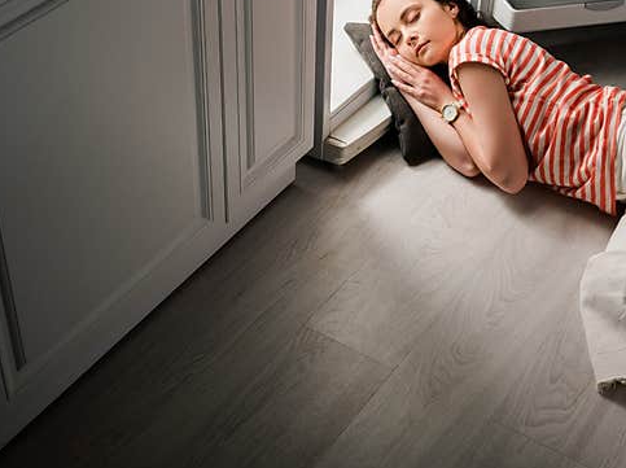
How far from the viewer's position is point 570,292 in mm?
2228

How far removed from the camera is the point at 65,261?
1.78m

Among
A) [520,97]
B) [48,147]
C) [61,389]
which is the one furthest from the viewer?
[520,97]

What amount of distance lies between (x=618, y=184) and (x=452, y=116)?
40 centimetres

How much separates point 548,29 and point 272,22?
1.08m

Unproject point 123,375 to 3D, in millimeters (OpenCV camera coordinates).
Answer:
(-340, 254, 2024)

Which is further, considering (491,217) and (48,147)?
(491,217)

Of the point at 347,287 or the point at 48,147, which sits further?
the point at 347,287

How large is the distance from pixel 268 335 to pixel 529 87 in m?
0.80

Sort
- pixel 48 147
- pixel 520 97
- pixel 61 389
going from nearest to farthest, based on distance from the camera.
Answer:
pixel 48 147
pixel 61 389
pixel 520 97

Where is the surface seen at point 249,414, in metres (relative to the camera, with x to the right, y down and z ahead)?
(-0.11, 0.31, 1.96)

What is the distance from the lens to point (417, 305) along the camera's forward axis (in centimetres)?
219

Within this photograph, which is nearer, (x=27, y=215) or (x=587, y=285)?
(x=27, y=215)

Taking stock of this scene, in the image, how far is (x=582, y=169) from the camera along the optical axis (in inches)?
93.1

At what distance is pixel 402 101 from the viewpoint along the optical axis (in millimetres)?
2540

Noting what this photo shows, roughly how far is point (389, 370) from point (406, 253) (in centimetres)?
34

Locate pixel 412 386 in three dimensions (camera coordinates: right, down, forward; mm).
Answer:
(180, 276, 2021)

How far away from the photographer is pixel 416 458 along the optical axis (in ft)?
6.21

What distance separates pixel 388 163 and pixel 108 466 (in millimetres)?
1019

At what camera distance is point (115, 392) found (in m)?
1.99

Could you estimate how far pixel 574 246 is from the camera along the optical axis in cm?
234

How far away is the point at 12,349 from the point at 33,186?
283 millimetres

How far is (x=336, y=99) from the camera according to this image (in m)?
2.55
